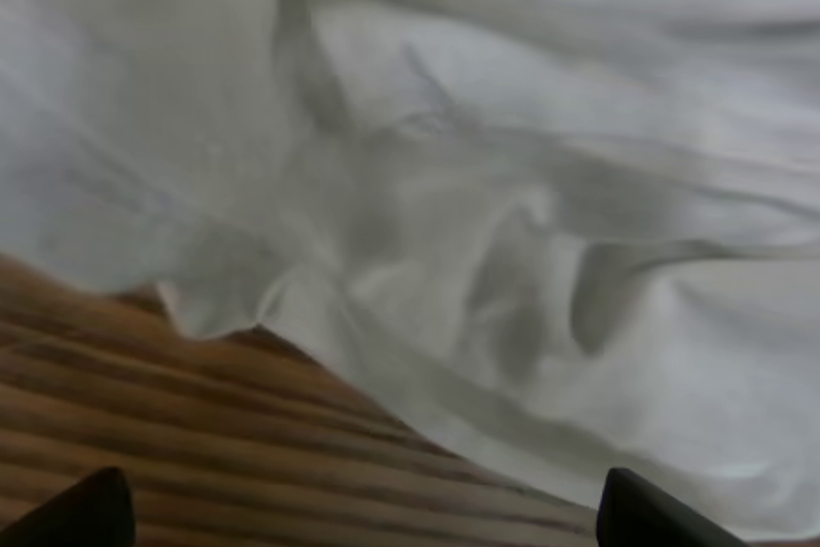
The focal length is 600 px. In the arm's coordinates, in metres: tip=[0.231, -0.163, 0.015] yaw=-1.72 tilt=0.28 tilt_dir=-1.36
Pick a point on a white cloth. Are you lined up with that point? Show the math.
White cloth: pixel (559, 180)
Going straight down, the gripper lands at: (328, 402)
Gap right in the picture ~ 0.047 m
Gap up in the picture ~ 0.043 m
Picture right, in the arm's axes = (cos(yaw), sin(yaw)) = (cos(-1.72), sin(-1.72)) = (-0.149, -0.989)
Picture up, in the arm's axes = (-sin(yaw), cos(yaw)) = (0.989, -0.149)
Move = gap right * picture right + gap up * picture up = 0.047 * (-0.149, -0.989) + 0.043 * (0.989, -0.149) = (0.036, -0.053) m
Goal = tip + move = (0.231, -0.163) + (0.036, -0.053) = (0.267, -0.216) m
Length of the move = sqrt(0.036**2 + (-0.053)**2) = 0.064 m
Lined up (within 0.02 m)? 0.064 >= 0.02, so no
